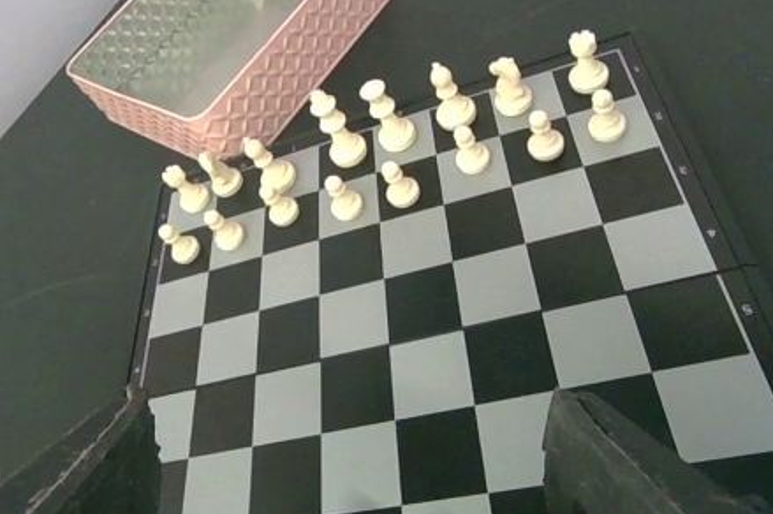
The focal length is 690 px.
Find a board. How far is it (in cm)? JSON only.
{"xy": [363, 368], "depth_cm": 28.4}
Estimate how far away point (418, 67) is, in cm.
40.4
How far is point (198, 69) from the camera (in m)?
0.503
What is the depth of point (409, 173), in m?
0.336
